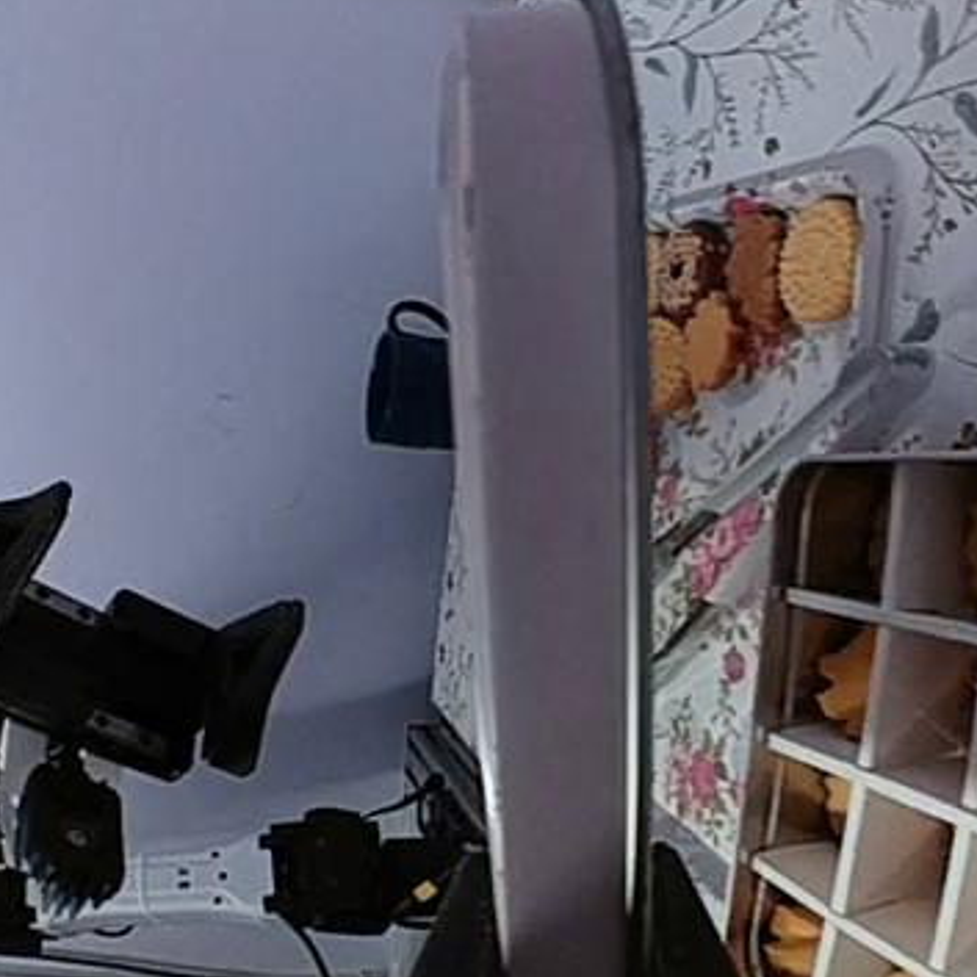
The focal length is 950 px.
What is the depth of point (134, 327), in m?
0.76
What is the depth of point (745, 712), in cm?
37.1
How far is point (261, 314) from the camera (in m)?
0.80
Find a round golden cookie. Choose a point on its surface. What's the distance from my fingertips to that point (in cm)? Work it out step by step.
Where the fingertips would meet: at (575, 887), depth ≈ 9.3 cm
Round golden cookie: at (715, 333), depth ≈ 40.4 cm
Forward = object depth − fingertip depth = 40.4 − 9.3 = 31.1 cm
Right of the fingertips ≈ 6.4 cm
Down from the fingertips ≈ -8.3 cm
Distance = √(forward² + right² + down²) = √(31.1² + 6.4² + (-8.3)²) = 32.8 cm
